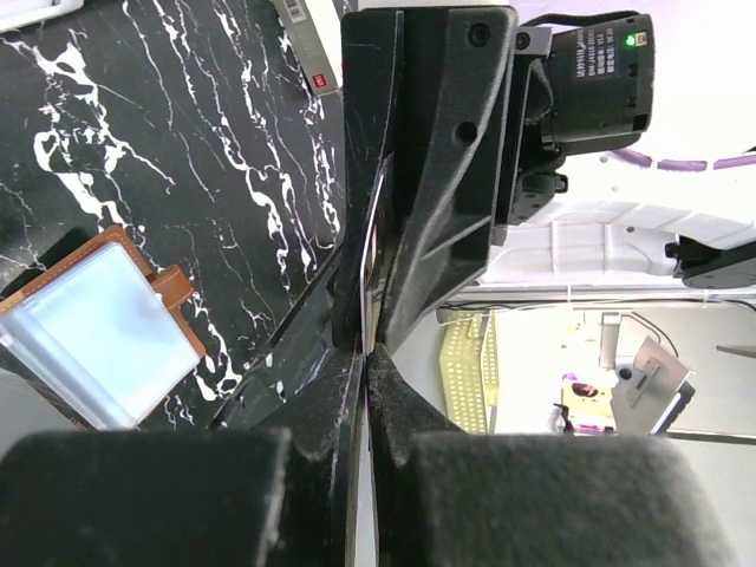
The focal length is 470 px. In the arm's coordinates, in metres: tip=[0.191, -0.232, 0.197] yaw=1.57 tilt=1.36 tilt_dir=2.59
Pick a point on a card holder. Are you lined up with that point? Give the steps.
Card holder: pixel (98, 327)
Going straight down, the gripper lands at: (24, 342)
Offset right in the image ≈ 0.032 m
Offset up in the image ≈ 0.008 m
Image right, in the arm's axes = (cos(yaw), sin(yaw)) = (cos(1.57), sin(1.57)) = (0.001, 1.000)
Image up, in the arm's axes = (-sin(yaw), cos(yaw)) = (-1.000, 0.001)
Move = offset right × image right + offset up × image up = 0.032 × (0.001, 1.000) + 0.008 × (-1.000, 0.001) = (-0.008, 0.032) m
Target = tip + move = (0.191, -0.232) + (-0.008, 0.032) = (0.183, -0.200) m
Length of the move = √((-0.008)² + 0.032²) = 0.033 m
Lined up (within 0.02 m)? 0.033 ≥ 0.02, so no
